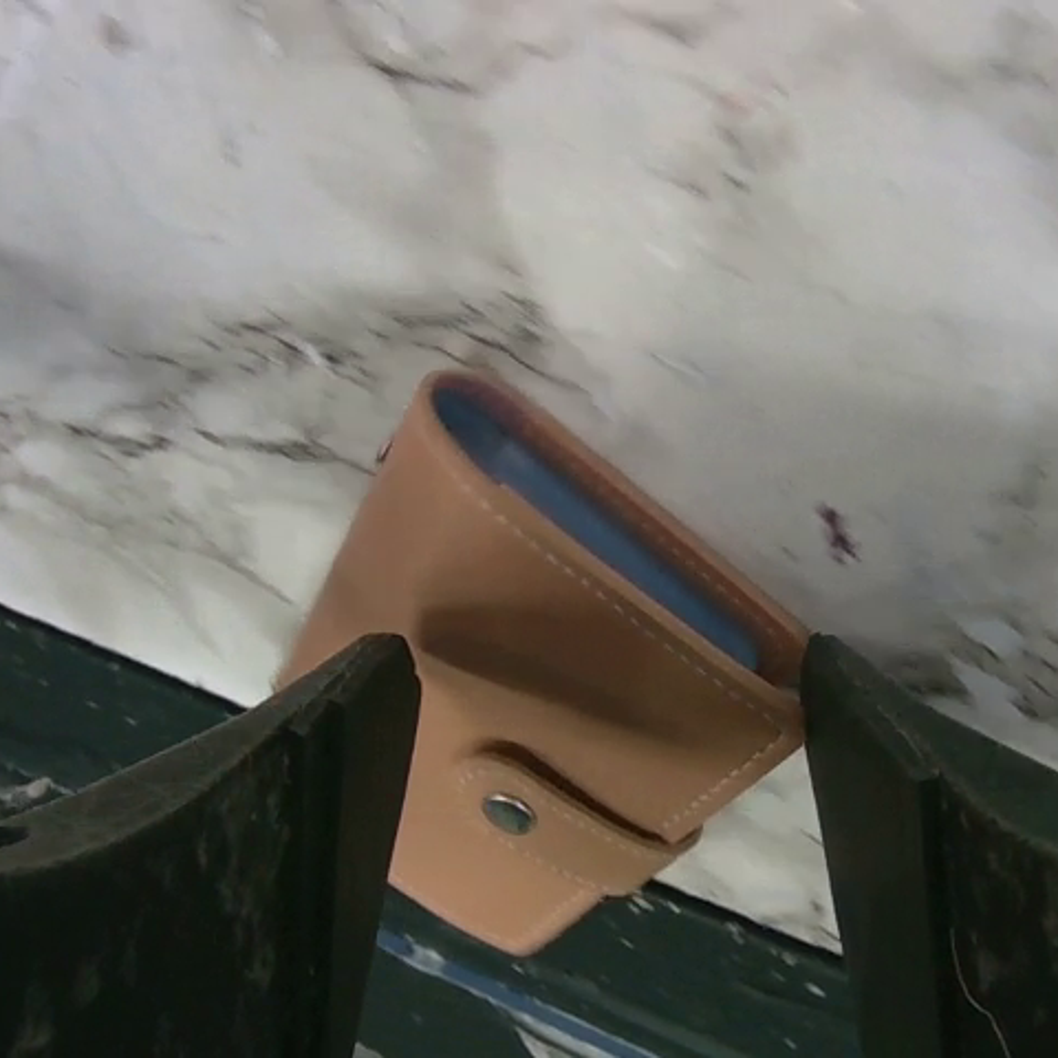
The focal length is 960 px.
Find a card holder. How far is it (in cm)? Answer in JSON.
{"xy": [602, 649], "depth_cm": 14.1}
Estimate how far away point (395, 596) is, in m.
0.152
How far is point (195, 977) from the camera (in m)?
0.076
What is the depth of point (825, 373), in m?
0.130
